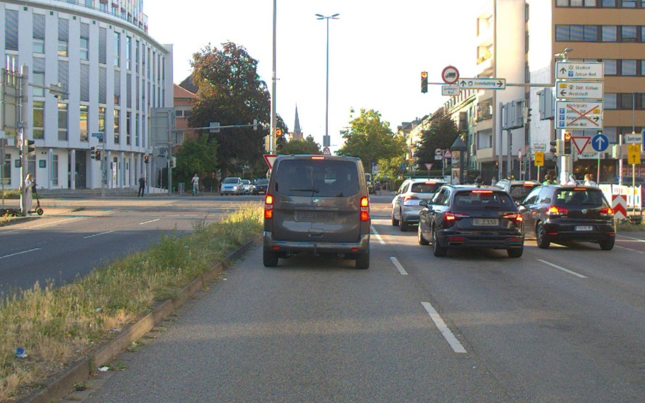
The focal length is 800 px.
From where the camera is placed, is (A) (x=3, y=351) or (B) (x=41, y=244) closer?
(A) (x=3, y=351)

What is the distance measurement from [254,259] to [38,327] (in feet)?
28.1

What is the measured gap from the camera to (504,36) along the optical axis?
251ft

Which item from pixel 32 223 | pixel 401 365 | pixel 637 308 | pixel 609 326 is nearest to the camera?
pixel 401 365

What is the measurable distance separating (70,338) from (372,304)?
4311 mm

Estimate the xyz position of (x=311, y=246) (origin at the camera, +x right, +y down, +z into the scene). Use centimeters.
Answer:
(-18, 71, 1324)

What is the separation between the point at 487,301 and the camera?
10.4 metres

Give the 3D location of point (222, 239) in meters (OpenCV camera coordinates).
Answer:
(-2.06, 0.76, 16.64)

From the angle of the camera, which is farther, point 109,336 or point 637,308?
point 637,308

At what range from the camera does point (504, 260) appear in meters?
15.8

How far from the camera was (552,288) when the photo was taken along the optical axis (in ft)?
38.5

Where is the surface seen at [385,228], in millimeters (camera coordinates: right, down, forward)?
(2011, 808, 25693)

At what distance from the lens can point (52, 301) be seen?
7.48m

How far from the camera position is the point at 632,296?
35.8 ft

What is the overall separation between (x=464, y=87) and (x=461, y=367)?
2705 centimetres

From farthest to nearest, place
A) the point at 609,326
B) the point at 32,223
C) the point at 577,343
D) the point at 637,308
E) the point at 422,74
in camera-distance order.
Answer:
the point at 422,74
the point at 32,223
the point at 637,308
the point at 609,326
the point at 577,343

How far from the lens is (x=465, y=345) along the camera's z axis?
7.59 meters

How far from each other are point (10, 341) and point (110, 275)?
4.17 meters

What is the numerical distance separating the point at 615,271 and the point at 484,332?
6.85 m

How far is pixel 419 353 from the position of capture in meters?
7.28

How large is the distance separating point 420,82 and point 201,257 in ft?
71.9

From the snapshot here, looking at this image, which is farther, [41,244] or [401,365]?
[41,244]

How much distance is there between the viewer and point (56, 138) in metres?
71.5
